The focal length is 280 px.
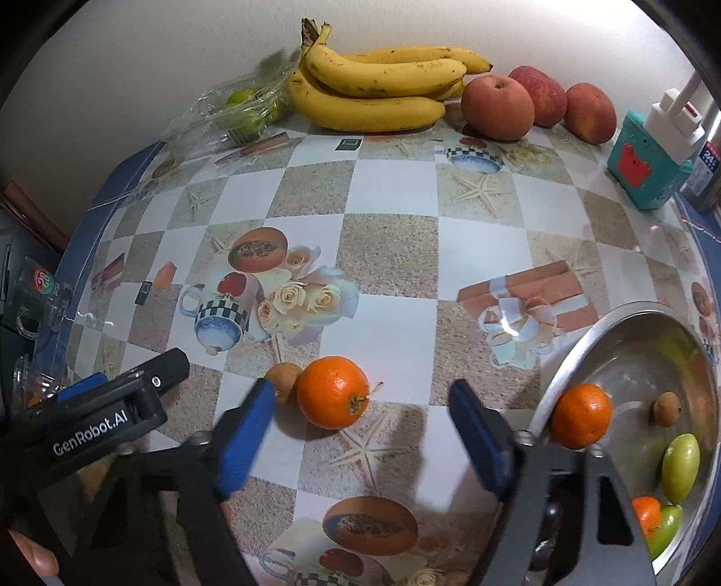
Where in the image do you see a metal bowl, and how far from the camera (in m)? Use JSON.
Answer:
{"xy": [590, 337], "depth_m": 0.105}

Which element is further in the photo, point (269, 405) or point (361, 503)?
point (361, 503)

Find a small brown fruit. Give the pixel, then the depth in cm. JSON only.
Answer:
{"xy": [281, 378], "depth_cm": 13.6}

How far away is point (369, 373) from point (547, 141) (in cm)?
29.2

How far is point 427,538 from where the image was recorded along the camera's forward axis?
0.111m

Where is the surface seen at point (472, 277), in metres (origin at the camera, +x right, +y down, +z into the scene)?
(0.070, -0.020, 0.160)

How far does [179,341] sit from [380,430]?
0.531ft

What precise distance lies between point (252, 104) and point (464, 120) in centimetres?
22.5

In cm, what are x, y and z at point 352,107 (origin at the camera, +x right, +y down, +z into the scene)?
(-0.6, -19.0, 20.9)

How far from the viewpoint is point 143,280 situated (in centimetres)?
21.5

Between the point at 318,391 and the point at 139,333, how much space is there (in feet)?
0.642

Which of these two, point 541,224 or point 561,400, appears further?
point 541,224

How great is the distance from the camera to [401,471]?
5.10 inches

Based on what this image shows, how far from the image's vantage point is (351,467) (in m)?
0.134

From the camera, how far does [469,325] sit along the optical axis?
151mm

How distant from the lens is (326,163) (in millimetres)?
218

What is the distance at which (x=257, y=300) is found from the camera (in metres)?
0.180

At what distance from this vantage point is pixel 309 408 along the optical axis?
12.1cm

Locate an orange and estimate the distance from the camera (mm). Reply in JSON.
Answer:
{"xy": [334, 392], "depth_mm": 120}

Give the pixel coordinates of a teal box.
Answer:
(644, 166)

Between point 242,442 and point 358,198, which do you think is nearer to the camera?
point 242,442
